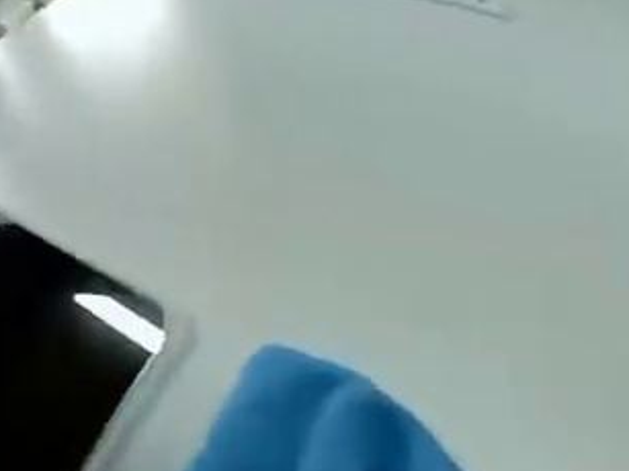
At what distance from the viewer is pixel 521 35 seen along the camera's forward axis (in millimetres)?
313

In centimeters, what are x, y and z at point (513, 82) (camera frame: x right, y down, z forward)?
(13.2, -10.9, 25.9)

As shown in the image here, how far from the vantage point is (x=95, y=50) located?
1.220 ft

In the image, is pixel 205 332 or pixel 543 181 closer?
pixel 205 332

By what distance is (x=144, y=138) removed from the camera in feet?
0.811

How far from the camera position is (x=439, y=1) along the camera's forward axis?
14.21 inches

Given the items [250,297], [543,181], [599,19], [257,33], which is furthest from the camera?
[599,19]

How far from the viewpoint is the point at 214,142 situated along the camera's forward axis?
9.23 inches

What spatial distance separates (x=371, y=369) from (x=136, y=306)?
9.7 centimetres

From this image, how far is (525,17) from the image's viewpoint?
343mm

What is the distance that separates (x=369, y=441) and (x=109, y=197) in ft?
0.610

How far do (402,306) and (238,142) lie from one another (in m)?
0.129

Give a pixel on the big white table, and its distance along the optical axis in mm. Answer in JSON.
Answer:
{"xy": [539, 199], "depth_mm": 191}

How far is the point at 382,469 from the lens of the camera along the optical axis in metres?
0.098

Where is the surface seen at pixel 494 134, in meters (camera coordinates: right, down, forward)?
(0.099, -0.060, 0.223)

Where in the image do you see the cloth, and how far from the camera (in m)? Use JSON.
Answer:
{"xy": [314, 455], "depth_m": 0.102}

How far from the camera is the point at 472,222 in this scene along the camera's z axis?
18.4 cm

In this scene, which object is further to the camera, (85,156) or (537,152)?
(85,156)

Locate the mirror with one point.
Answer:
(7, 383)

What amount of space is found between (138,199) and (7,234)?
0.087m
